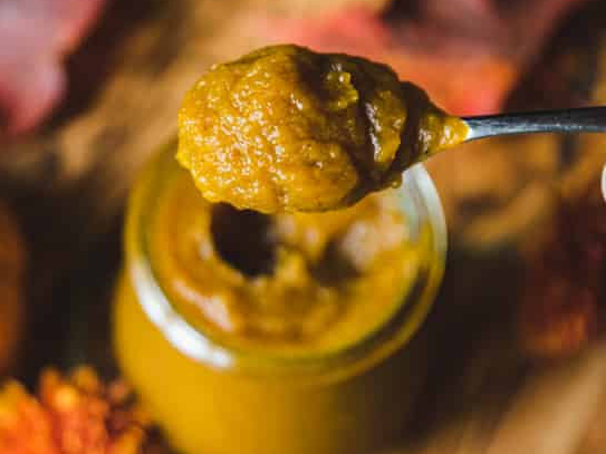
A grasp on the pumpkin butter on spoon located at (306, 131) requires a jaw opening of about 0.030m.
Edge to edge, the jar rim located at (266, 357) spans 0.063m.
From one end to the other, the pumpkin butter on spoon located at (306, 131) is roughly 0.053m.
